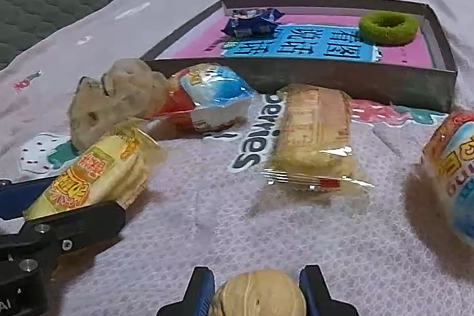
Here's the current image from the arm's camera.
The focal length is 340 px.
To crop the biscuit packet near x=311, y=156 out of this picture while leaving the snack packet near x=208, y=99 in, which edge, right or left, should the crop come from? right
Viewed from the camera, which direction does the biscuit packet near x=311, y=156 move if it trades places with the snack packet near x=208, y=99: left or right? left
